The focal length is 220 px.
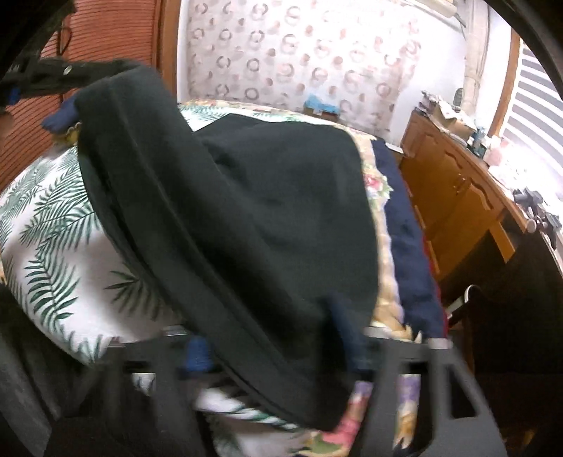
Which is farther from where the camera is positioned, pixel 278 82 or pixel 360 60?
pixel 278 82

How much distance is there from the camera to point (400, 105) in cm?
159.7

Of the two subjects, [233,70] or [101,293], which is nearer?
[101,293]

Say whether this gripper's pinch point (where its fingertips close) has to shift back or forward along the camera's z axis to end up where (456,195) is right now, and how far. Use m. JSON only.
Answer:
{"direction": "forward", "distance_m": 0.810}

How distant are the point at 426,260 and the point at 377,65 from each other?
186.7cm

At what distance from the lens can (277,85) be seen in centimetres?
175.0

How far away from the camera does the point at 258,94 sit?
1848mm

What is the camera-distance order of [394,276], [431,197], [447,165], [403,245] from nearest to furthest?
1. [394,276]
2. [403,245]
3. [447,165]
4. [431,197]

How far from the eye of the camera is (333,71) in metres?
1.54

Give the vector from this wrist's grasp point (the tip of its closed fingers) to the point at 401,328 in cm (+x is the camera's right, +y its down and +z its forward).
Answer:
(26.3, 16.8, 24.2)

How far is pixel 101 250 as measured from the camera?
0.476ft

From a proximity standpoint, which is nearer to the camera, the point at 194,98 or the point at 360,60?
the point at 360,60

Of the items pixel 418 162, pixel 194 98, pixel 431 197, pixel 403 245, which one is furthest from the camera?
pixel 194 98

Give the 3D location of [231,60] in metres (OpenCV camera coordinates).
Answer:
(-0.451, -1.703, 1.613)

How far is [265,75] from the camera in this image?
169.1cm

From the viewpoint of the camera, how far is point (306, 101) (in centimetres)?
178.3

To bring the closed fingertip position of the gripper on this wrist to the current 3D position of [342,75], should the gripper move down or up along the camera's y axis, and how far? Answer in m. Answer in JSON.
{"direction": "up", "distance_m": 1.491}

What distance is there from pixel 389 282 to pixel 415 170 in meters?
1.54

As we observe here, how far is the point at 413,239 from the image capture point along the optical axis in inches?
23.23

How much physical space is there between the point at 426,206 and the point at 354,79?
1300mm

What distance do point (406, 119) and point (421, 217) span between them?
1.12 meters

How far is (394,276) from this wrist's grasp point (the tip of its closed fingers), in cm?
45.8

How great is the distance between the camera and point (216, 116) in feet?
1.20

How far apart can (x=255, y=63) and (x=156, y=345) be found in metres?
2.29

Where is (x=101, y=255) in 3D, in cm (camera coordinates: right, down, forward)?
(-15.4, 2.0, 14.3)

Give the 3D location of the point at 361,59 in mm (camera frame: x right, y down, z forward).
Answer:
(767, -1565, 1380)

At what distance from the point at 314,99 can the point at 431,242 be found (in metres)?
1.60
